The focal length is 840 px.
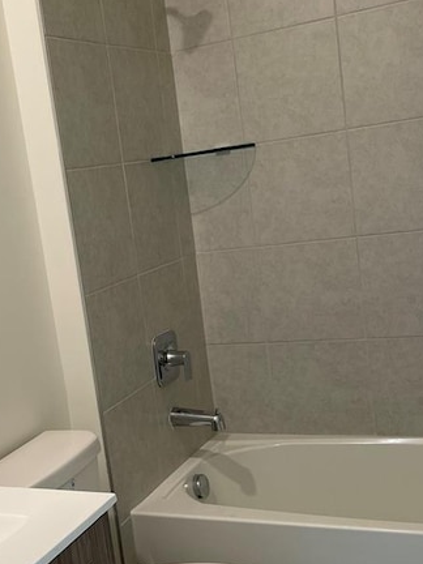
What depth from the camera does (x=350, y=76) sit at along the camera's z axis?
2635 millimetres

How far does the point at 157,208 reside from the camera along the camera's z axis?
8.66 ft

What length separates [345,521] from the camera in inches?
87.3

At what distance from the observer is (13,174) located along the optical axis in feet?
7.01

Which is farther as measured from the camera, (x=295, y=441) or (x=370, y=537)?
(x=295, y=441)

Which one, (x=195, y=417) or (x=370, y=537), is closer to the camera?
(x=370, y=537)

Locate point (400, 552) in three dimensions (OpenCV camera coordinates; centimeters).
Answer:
(47, 68, 214)

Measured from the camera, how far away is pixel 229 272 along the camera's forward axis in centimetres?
288

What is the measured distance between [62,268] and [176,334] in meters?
0.61

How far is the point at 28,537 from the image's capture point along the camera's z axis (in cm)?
127

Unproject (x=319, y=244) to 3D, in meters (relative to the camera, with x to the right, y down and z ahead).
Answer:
(0.34, -0.12, 2.76)

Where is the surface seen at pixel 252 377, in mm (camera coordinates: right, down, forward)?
(140, 332, 2914)

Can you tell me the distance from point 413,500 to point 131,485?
94 cm

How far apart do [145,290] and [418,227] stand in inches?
33.6

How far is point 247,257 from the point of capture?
2849 millimetres

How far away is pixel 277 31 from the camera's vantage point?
2693 millimetres

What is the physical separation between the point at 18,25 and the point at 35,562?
1439 mm

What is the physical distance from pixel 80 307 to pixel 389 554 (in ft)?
3.34

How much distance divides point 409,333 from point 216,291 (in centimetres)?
65

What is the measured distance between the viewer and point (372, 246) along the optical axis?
2.70 m

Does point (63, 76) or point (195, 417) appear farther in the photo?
point (195, 417)
